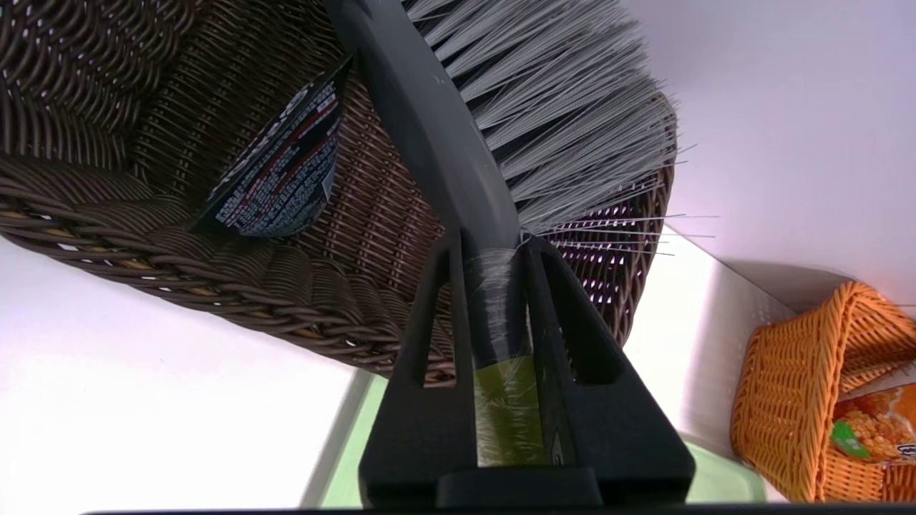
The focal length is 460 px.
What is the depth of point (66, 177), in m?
0.176
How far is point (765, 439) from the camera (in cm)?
37.6
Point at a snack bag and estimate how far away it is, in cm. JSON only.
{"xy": [873, 435], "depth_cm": 39.5}
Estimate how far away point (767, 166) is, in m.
0.297
